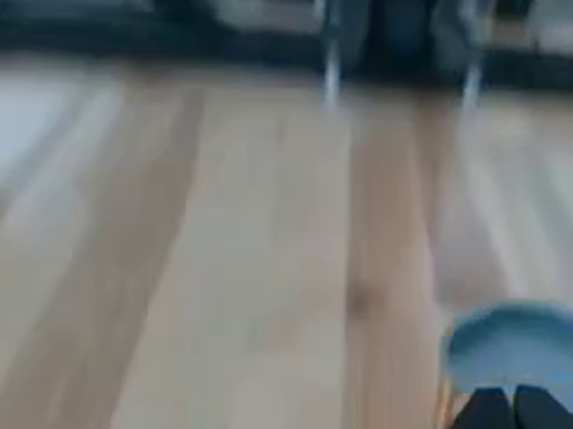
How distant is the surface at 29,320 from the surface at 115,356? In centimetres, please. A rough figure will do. 5 cm
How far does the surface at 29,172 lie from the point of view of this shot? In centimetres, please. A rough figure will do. 47 cm
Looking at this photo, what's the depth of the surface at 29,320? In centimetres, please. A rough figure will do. 36 cm
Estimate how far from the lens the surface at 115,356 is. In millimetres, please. 336 mm
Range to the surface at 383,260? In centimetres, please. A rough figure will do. 40 cm
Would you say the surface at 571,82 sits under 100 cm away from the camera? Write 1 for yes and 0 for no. 1
